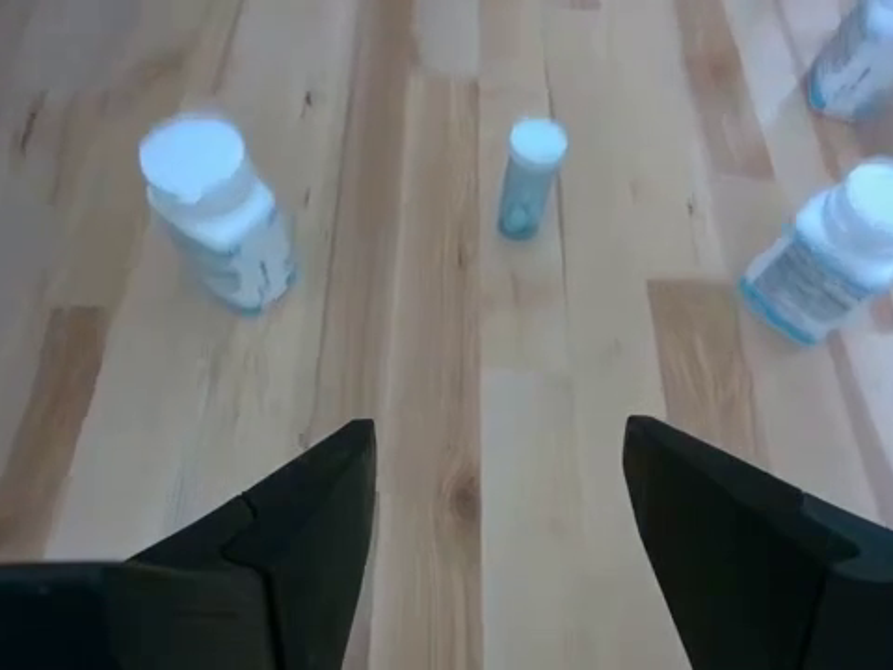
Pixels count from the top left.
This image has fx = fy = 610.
**Question:** Would the white cap near x=536, y=136 have to move leftward in the image to sit directly above or below the white bottle near x=841, y=254?
**Answer:** no

**Question:** From the camera's viewpoint, on which side of the small bottle near x=209, y=194 is the white cap near x=536, y=136 not located: right or left?
**Answer:** left

**Question:** If you're looking at the small bottle near x=209, y=194 in the image and want to look at the white bottle near x=841, y=254 next, which way do you shift your gaze, right or left?
**Answer:** right

